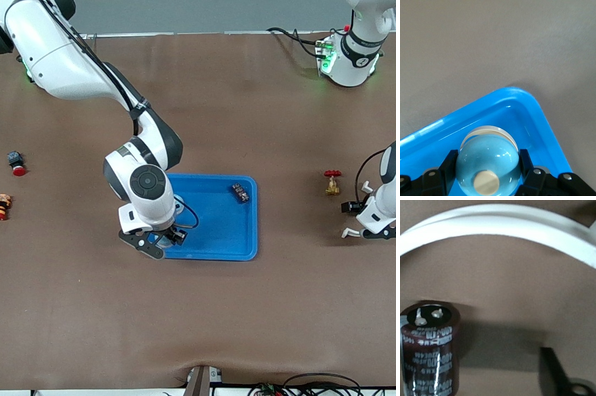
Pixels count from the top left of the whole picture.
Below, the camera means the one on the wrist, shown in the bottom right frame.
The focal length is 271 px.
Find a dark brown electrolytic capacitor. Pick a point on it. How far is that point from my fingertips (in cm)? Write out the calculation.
Where the fingertips would meet: at (467, 364), depth ≈ 16.4 cm
Dark brown electrolytic capacitor: at (430, 353), depth ≈ 12.3 cm
Ahead = object depth - fingertip depth = 12.3 - 16.4 = -4.1 cm
Right of the fingertips ≈ -1.4 cm
Down from the fingertips ≈ -2.0 cm
Distance = √(ahead² + right² + down²) = √((-4.1)² + (-1.4)² + (-2.0)²) = 4.8 cm
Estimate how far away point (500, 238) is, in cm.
12.9
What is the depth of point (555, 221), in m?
0.116
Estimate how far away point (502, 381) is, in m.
0.160
